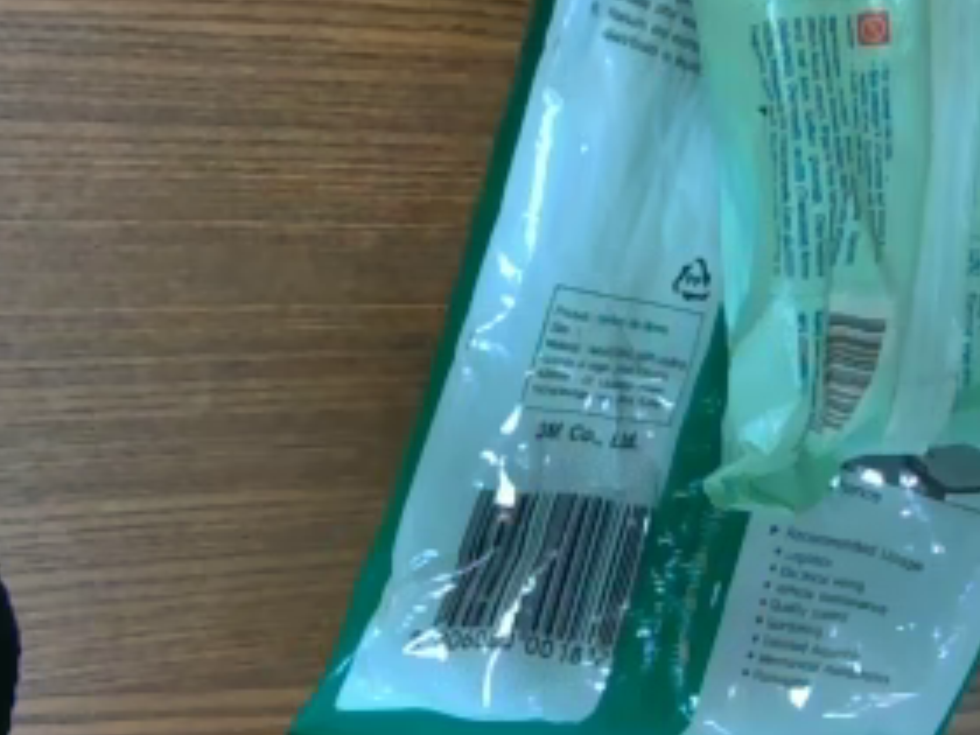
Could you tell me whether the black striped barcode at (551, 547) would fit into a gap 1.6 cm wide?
no
